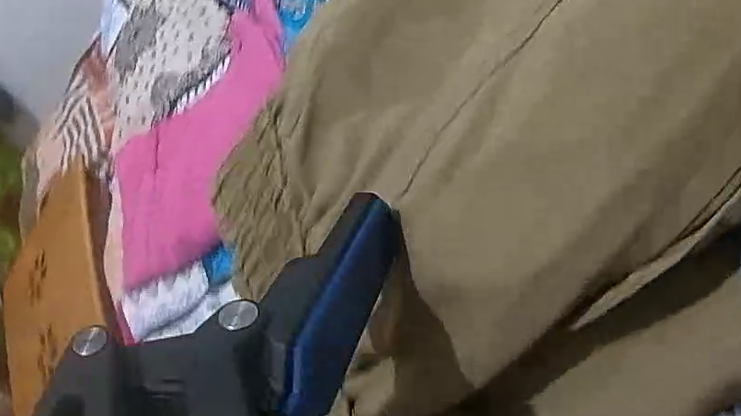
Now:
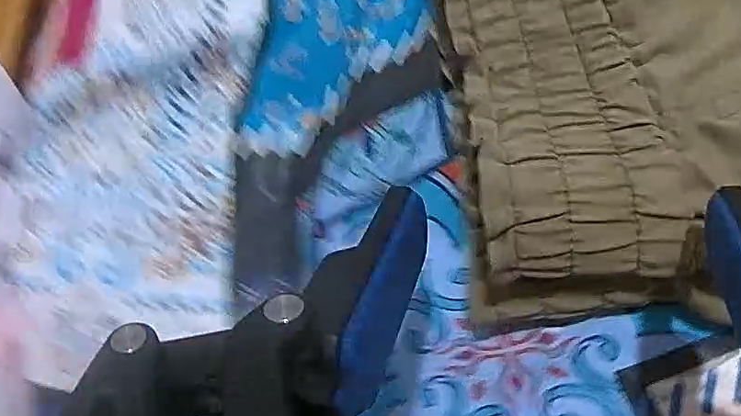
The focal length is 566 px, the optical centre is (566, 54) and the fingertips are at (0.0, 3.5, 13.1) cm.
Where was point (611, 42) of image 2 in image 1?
[294, 225]
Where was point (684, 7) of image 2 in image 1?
[334, 143]
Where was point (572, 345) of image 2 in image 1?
out of view
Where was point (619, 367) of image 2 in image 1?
out of view
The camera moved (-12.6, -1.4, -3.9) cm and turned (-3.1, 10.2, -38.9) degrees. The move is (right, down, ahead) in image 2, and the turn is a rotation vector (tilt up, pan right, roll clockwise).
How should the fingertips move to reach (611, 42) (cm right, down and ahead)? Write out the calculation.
Match in image 1: (294, 225)
Lens distortion: too large to triangulate
Estimated depth ≈ 17.1 cm
Right of the camera = (x - centre x) · depth / focal length = (611 - 566) · 17.1 / 566 = 1.4 cm
Down from the camera = (y - centre y) · depth / focal length = (42 - 54) · 17.1 / 566 = -0.4 cm
Offset = (right, down, depth) - fingertips = (1.4, -0.4, 17.1) - (0.0, 3.5, 13.1) = (1.4, -3.9, 4.0) cm
Is that point where the fingertips would close? no
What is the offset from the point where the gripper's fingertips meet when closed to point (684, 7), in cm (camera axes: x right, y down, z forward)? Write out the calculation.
Match in image 1: (334, 143)
Lens distortion: noticeable, but triangulation still works here
Corrected for the turn = (334, 143) rotated by (3.1, -10.2, 38.9) degrees = (218, -95)
Shift in x = 218 - 684 = -466 px
Pixels from centre = 218 - 566 = -348 px
Depth = (focal length · move right - pixels from centre · move ahead) / shift = (566 · (-12.6) - (-348) · (-3.9)) / (-466) = (-7131.6 - 1357.2) / (-466) = -8488.8 / (-466) = 18.2 cm
Right of the camera = (x - centre x) · depth / focal length = (684 - 566) · 18.2 / 566 = 3.8 cm
Down from the camera = (y - centre y) · depth / focal length = (7 - 54) · 18.2 / 566 = -1.5 cm
Offset = (right, down, depth) - fingertips = (3.8, -1.5, 18.2) - (0.0, 3.5, 13.1) = (3.8, -5.0, 5.1) cm
Is that point where the fingertips would close? no
